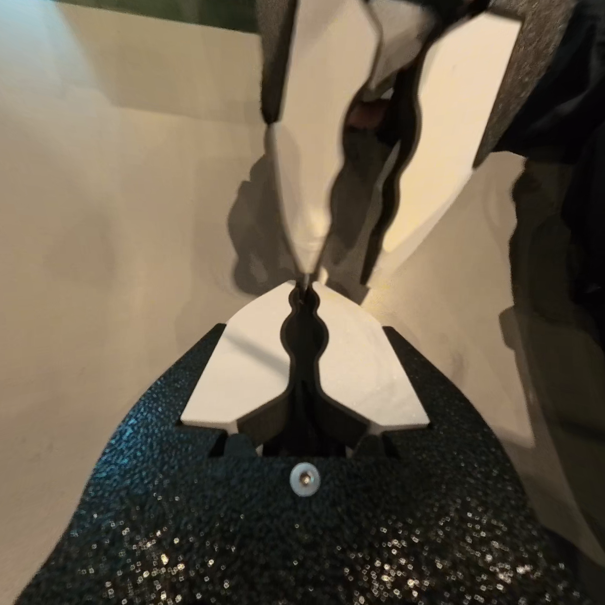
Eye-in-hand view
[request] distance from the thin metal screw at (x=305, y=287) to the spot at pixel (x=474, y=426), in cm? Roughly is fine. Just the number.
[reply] 9
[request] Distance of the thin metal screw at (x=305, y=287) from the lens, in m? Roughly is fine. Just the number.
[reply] 0.13
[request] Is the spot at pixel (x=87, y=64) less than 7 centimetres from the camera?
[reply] No.
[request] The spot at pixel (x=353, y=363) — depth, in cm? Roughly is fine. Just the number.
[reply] 8
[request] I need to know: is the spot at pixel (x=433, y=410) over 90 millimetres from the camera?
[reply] No.
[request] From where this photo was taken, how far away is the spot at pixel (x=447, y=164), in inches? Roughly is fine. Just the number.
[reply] 4
